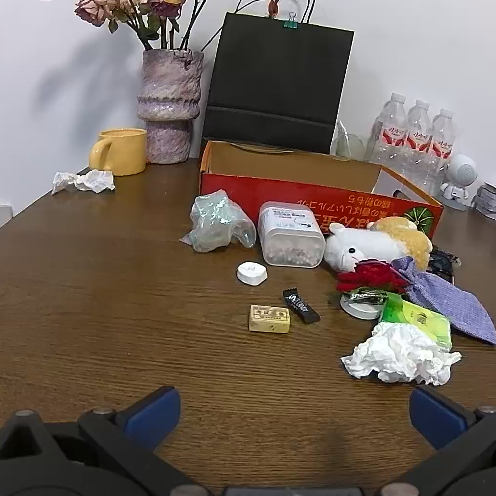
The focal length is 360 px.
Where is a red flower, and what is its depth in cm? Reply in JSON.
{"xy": [369, 276], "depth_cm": 30.6}
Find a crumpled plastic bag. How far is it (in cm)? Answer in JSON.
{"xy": [215, 222], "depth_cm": 35.2}
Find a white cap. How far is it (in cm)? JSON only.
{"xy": [251, 273], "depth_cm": 34.1}
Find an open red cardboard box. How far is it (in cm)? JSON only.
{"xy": [321, 201], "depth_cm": 43.1}
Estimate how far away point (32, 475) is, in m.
0.053
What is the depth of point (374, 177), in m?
0.658
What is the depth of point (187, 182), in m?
0.575
